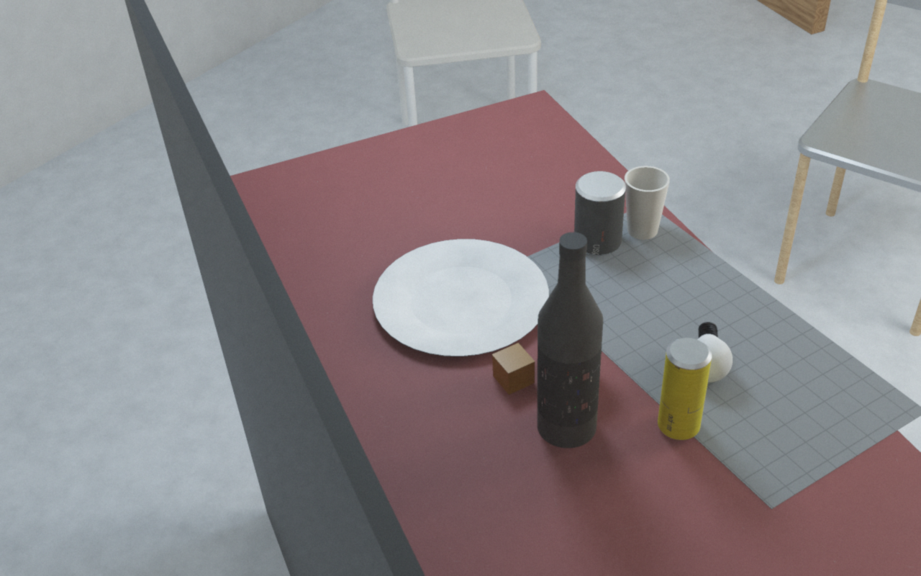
### Please tell me the depth of the bottle near column 569, row 352 as seen from the camera. I need it in m. Digits only.
1.16

### From where this photo was taken, how far away is the cube near column 513, row 369 in m? Digits only.
1.32

### Please tell me the depth of the can near column 600, row 211 as seen from the camera. I need it in m. Digits only.
1.49

### Now find how far the bottle near column 569, row 352 is from the cube near column 513, row 369. I need it in m. Digits only.
0.17

### What's the depth of the cup near column 645, row 200 in this frame in m? Digits only.
1.52

### Work out whether the point at column 396, row 137 or the point at column 557, row 391 is the more distant one.
point at column 396, row 137

### From where this photo was taken, how far away is the point at column 664, row 387 in m? Digits only.
1.23

### Depth reading at the point at column 570, row 387 in m? Digits only.
1.20

